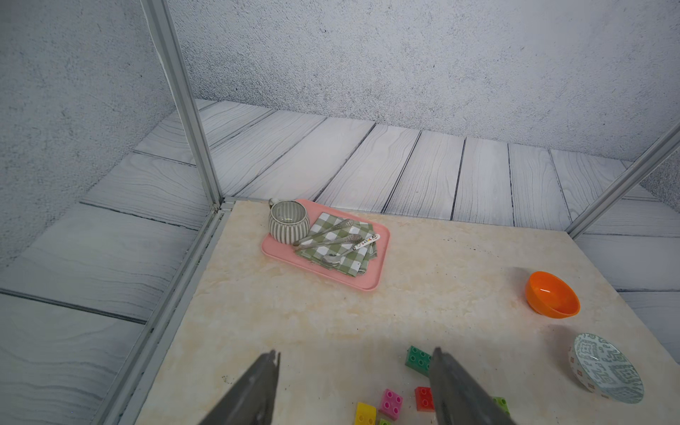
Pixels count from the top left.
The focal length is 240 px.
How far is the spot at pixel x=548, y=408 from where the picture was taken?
Looks like 43.9 cm.
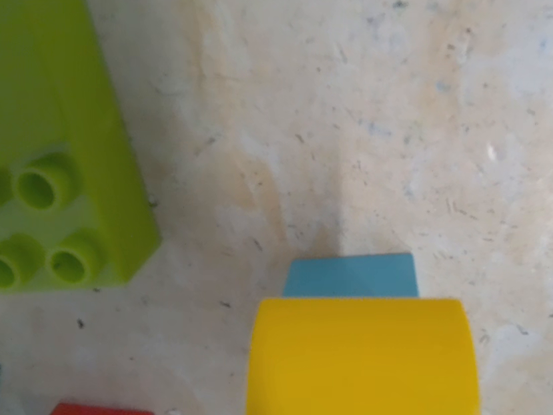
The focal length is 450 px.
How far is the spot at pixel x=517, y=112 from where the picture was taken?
Looks like 9.0 cm.
